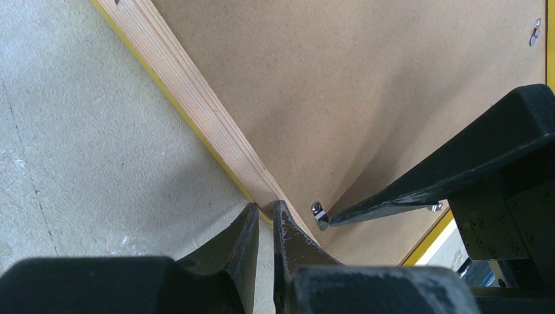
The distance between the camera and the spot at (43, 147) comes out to 11 cm.
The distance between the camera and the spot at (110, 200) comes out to 13 cm.
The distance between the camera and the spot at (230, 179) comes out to 15 cm.
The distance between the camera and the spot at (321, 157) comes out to 17 cm.
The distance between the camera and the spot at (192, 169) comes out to 14 cm.
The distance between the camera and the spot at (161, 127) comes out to 13 cm.
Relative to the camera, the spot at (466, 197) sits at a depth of 15 cm.
